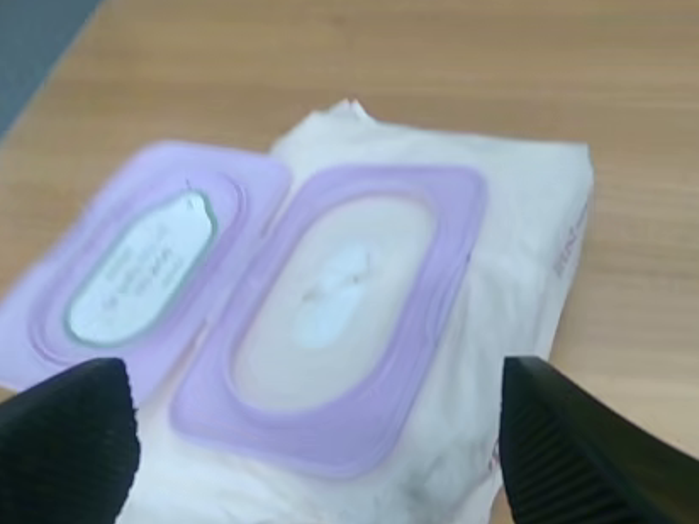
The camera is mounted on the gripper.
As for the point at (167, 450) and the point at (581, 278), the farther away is the point at (581, 278).
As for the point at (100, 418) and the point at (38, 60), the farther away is the point at (38, 60).
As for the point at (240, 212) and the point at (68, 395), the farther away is the point at (240, 212).
